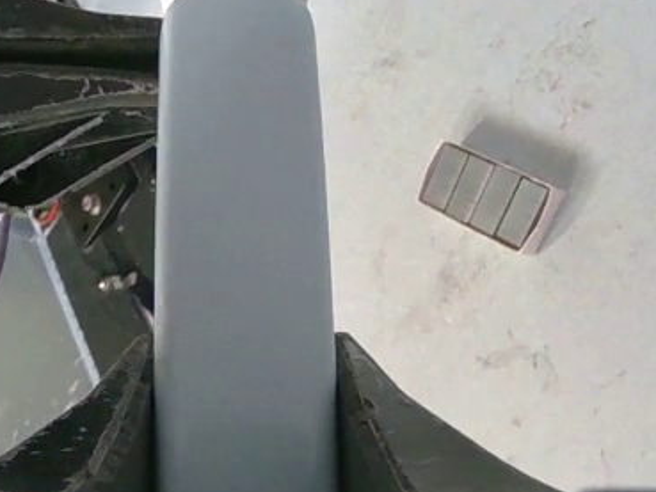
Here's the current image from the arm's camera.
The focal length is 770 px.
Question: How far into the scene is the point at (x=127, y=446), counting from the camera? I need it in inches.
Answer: ~3 in.

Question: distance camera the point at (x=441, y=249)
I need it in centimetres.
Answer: ~35 cm.

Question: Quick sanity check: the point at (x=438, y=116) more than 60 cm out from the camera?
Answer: No.

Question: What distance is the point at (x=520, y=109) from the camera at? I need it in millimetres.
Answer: ~329 mm.

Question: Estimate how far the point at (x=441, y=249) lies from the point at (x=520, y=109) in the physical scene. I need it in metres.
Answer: ~0.07 m.

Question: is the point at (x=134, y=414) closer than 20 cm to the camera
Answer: Yes.

